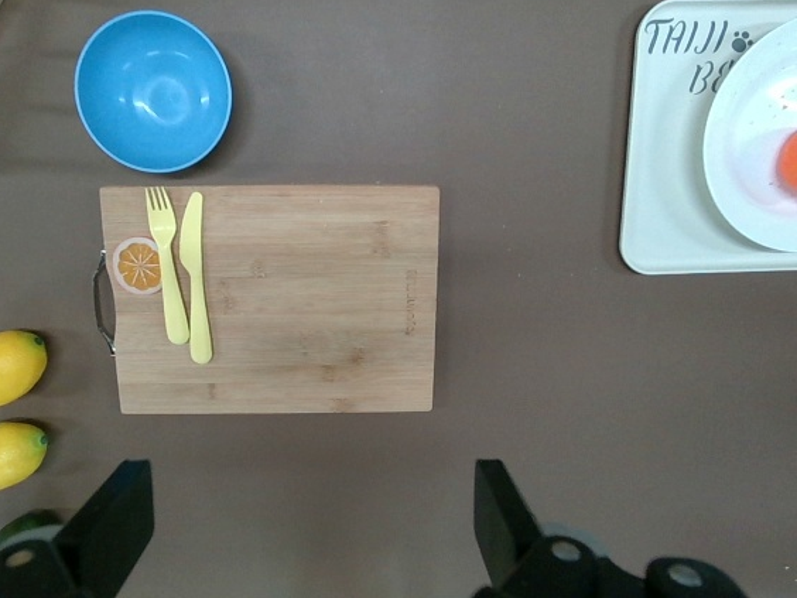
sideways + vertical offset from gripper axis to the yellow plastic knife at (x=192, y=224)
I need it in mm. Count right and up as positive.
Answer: -142, 69
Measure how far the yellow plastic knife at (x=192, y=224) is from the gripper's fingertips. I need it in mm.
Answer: 406
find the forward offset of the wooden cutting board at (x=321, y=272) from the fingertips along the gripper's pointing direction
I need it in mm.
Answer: 385
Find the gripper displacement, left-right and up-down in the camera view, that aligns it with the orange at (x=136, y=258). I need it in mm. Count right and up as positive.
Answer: -199, 36
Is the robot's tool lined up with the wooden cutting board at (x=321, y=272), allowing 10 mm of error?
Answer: no
